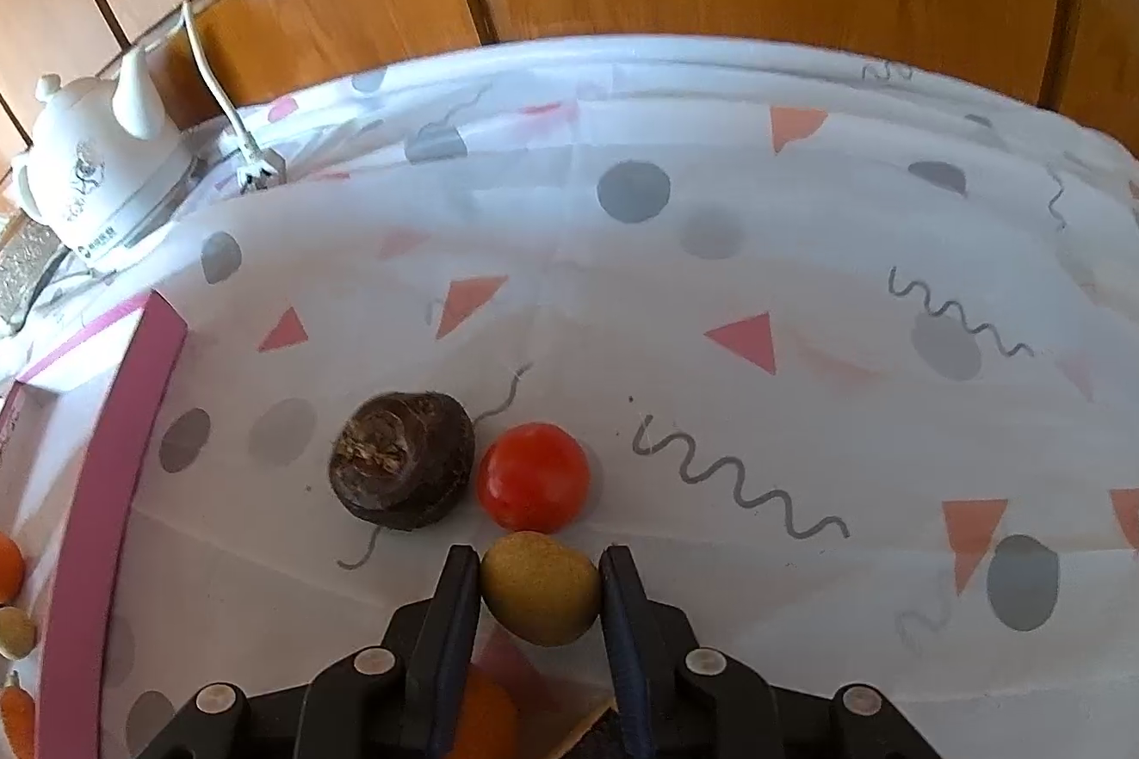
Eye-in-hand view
**need width of the small yellow-green fruit located at column 541, row 590
A rough figure will do.**
around 1 inch

**The white kettle is how far from the camera? A rough figure will do.**
around 11 inches

**which is deeper the small yellow-green fruit located at column 541, row 590 or the tomato**
the tomato

